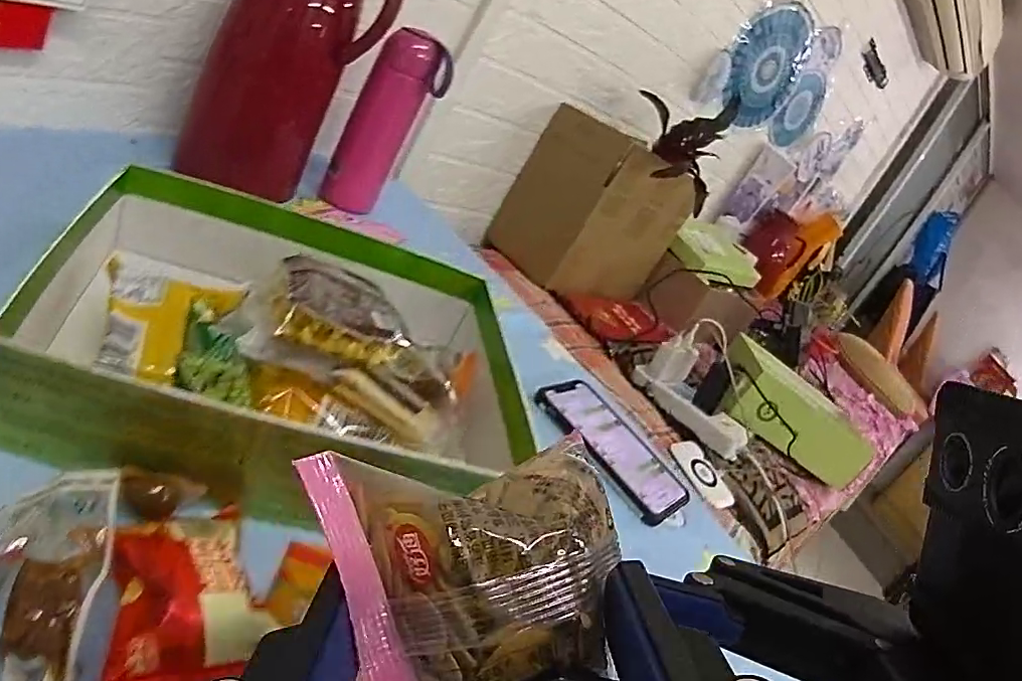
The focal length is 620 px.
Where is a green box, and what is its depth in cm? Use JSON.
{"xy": [62, 410], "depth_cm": 22.7}
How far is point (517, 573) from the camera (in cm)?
11.4
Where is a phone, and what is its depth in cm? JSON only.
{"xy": [576, 405], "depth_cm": 51.1}
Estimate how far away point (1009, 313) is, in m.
2.494
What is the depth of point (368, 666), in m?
0.103
